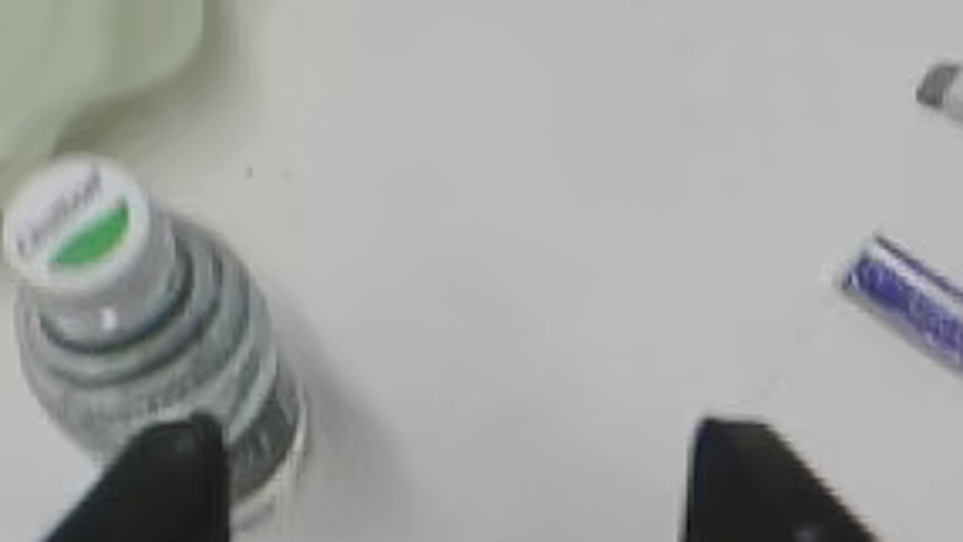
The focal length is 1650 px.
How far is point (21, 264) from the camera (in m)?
0.34
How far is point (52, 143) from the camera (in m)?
0.51
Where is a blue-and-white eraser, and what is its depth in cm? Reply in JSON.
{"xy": [910, 297], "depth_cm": 48.9}
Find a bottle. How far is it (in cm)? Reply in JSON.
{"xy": [139, 314], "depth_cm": 35.4}
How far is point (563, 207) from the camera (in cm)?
51.9
